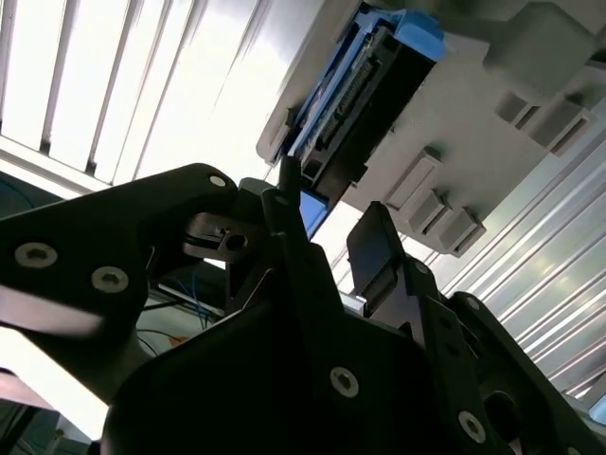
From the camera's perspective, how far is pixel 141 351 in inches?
2.78

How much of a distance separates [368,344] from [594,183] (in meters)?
0.338

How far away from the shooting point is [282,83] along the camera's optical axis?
0.929 feet

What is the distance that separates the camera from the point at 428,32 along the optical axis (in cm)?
11.9

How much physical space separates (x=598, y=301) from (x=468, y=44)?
13.92 inches

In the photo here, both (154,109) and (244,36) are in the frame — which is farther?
(154,109)

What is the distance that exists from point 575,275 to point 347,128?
35.1 cm

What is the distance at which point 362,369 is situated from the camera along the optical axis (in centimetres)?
6.9

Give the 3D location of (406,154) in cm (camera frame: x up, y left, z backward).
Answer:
(5.7, -8.4, -30.1)

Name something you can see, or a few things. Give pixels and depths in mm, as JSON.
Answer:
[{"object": "disk", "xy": [365, 90], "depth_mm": 139}]

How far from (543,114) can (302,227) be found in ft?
0.869

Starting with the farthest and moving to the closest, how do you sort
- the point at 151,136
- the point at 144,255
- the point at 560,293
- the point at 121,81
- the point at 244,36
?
the point at 560,293 → the point at 151,136 → the point at 121,81 → the point at 244,36 → the point at 144,255

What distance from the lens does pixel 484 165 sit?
0.305m

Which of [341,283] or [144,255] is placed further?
[341,283]

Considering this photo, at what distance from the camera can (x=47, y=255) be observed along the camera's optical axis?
0.218 feet

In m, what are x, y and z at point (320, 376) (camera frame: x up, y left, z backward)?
(-0.026, -0.003, -0.064)

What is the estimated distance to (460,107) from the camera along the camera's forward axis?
11.06 inches

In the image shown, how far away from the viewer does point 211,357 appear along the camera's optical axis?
6.6 centimetres
